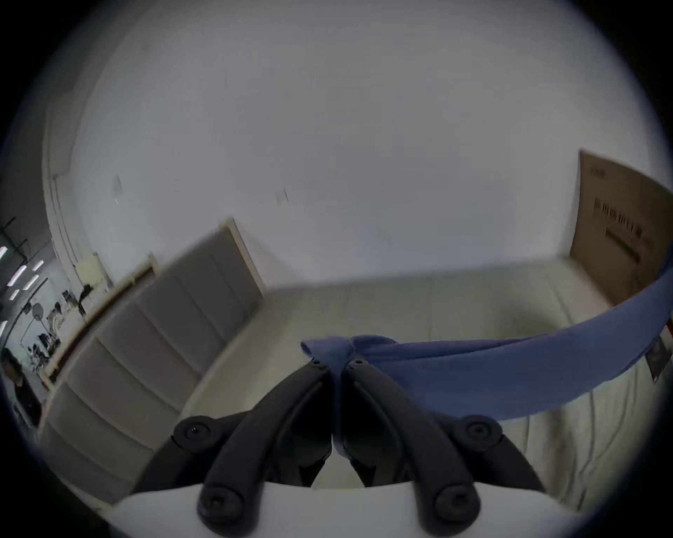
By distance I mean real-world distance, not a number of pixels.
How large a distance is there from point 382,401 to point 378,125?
644 mm

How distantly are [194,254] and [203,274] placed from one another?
7.6 centimetres

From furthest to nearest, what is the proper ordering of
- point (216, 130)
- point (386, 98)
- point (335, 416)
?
point (216, 130)
point (386, 98)
point (335, 416)

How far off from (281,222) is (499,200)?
2.622ft

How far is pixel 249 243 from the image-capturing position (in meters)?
0.810

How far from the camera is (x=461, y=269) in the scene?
2.162 feet

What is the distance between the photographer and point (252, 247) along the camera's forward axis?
0.817 m

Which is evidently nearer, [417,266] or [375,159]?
[375,159]

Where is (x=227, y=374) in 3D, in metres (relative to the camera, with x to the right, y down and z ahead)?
(-0.337, 0.322, 0.500)

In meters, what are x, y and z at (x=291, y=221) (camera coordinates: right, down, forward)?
(-0.169, -0.182, 0.716)

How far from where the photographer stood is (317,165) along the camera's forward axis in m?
0.587

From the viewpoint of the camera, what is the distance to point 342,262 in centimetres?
76.9

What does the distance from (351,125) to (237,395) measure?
0.842 m

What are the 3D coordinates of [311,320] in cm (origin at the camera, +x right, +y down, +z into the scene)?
(-8.4, 16.7, 64.4)

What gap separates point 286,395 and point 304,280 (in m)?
0.797

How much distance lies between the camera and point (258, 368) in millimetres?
507

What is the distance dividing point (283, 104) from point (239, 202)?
16.20 inches

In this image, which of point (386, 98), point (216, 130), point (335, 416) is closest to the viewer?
point (335, 416)

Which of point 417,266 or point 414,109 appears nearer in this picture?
point 414,109

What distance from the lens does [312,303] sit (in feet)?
2.358

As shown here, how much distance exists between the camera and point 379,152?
528 mm

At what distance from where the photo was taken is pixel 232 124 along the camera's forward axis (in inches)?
21.06
